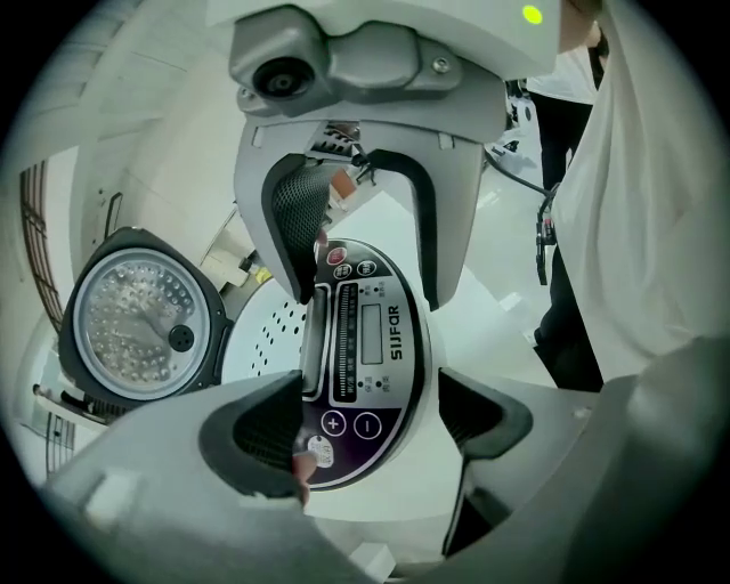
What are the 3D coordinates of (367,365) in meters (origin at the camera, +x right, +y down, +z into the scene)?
(0.000, 0.047, 0.098)

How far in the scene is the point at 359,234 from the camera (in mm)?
524

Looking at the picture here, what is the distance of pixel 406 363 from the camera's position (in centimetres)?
9.5

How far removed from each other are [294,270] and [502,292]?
1214 mm

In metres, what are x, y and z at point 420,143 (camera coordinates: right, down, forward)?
(0.025, -0.068, 0.065)

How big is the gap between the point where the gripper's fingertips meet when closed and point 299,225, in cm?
11.2

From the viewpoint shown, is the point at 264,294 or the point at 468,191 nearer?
the point at 468,191

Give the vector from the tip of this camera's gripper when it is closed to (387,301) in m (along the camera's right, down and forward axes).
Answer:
(0.005, -0.043, 0.007)

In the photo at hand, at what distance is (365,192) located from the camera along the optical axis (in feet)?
7.239

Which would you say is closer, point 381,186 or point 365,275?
point 365,275

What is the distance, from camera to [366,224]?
1.742 feet

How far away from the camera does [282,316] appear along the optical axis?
27.1cm

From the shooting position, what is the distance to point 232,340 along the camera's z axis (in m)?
0.253

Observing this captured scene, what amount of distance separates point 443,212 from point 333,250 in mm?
107

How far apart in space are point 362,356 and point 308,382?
1.55 inches

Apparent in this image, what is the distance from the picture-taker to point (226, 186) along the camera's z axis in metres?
1.753

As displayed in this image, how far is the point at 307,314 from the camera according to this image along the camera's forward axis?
12.7cm

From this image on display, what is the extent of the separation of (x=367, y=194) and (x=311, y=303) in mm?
2373

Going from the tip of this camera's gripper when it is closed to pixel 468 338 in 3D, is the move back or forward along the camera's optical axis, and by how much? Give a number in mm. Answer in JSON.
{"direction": "forward", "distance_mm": 137}

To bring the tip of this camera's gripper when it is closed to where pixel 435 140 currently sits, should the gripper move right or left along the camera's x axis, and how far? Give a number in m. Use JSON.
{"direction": "right", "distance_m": 0.024}

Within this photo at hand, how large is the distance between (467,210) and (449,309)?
23.7 centimetres

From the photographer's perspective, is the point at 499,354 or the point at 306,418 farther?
the point at 499,354

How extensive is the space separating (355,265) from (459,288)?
232 millimetres

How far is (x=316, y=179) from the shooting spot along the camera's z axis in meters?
0.114

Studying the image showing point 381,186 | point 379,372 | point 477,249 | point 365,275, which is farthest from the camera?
point 381,186

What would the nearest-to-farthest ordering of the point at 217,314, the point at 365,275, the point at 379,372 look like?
the point at 379,372 < the point at 365,275 < the point at 217,314

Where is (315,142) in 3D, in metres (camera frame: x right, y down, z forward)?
(-0.030, -0.081, 0.078)
